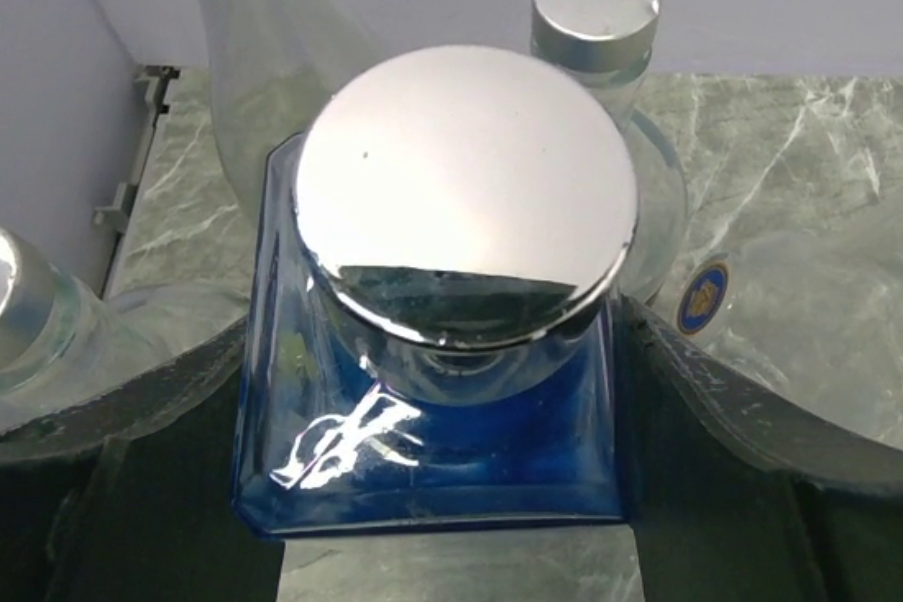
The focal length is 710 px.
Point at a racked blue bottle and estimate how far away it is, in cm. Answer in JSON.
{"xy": [452, 212], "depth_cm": 8.4}
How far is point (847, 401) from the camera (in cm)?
21.7
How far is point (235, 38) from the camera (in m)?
0.204
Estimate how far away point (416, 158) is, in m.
0.086
